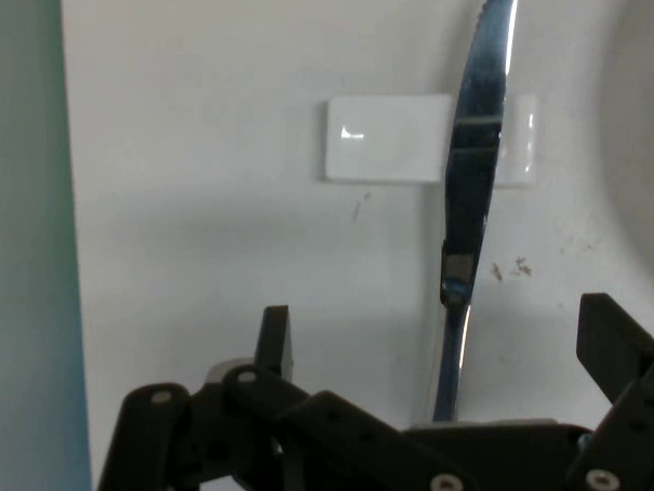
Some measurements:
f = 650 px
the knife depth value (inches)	9.4
